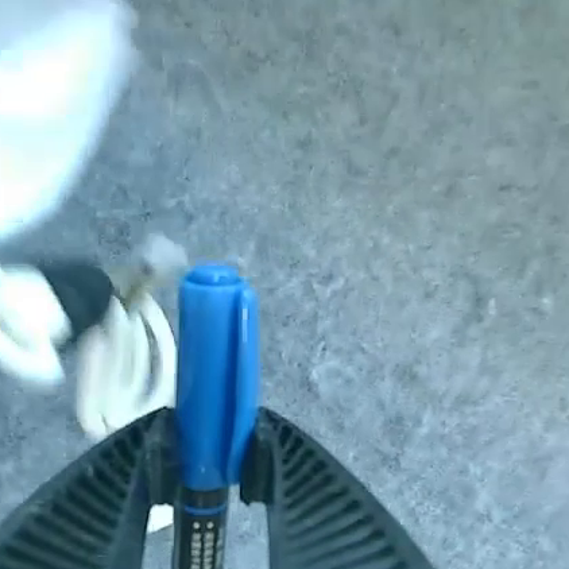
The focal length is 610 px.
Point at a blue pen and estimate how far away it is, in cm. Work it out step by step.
Position in the image: (219, 312)
Opposite edges: (178, 448), (244, 450)
Size in the image = sqrt((244 - 178)^2 + (450 - 448)^2) = 66 px
Real size ≈ 1.3 cm
Depth = focal length * real size / size in the image = 610 * 1.3 / 66 = 12.0 cm
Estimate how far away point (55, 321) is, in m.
0.228
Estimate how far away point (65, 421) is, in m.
0.243
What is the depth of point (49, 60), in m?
0.262
